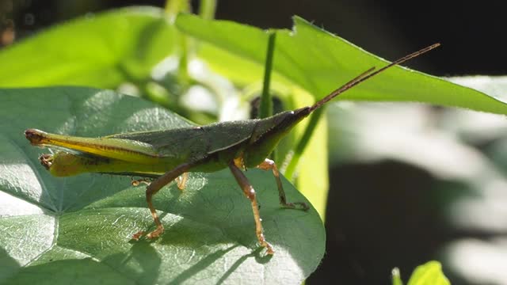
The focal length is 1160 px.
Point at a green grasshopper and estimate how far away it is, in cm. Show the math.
Position in the image: (189, 151)
Endpoints: (50, 170), (436, 43)
Apparent size = sqrt((436 - 50)^2 + (170 - 43)^2) = 406 px
True size: about 4.5 cm
Depth = focal length * true size / apparent size = 1160 * 4.5 / 406 = 12.9 cm
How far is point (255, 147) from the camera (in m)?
0.130
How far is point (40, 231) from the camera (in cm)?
11.5
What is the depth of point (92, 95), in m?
0.138
